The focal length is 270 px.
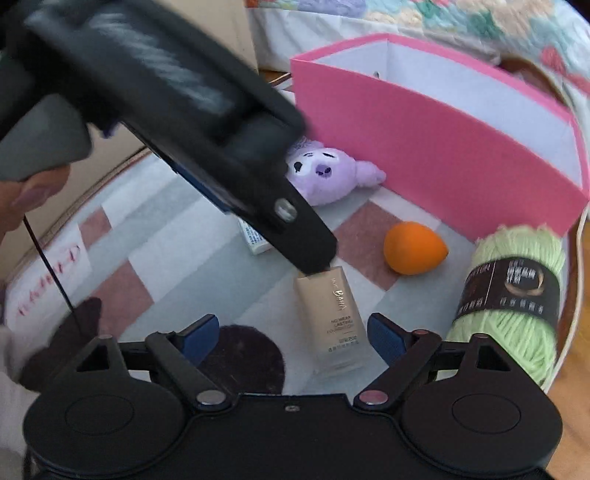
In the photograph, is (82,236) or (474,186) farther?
(82,236)

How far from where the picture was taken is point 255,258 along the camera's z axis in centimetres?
23.2

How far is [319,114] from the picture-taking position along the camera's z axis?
24.9 cm

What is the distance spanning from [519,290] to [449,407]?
4.54 inches

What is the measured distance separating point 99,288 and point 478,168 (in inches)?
14.29

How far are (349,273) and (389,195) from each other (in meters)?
0.098

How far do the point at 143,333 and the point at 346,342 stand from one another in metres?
0.168

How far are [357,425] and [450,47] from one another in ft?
1.734

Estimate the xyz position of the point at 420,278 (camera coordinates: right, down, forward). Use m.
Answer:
(0.103, 0.018, 0.203)

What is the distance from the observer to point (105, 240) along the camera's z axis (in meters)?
0.269

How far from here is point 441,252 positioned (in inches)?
7.29

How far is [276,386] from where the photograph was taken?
0.174 m

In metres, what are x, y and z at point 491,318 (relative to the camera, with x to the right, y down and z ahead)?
(0.107, 0.034, 0.116)

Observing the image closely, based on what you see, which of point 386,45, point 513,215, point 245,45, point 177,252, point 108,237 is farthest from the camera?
point 245,45

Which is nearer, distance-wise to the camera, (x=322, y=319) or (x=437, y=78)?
(x=322, y=319)

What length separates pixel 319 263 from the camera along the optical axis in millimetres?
110

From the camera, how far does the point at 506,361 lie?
0.061 metres

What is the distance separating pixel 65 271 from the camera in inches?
10.01

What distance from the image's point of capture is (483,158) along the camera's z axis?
0.154 m

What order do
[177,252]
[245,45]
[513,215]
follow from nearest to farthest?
1. [513,215]
2. [177,252]
3. [245,45]

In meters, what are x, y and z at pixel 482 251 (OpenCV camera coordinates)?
(0.134, -0.003, 0.160)

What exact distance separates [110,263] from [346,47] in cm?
36.9

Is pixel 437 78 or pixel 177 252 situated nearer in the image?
pixel 177 252
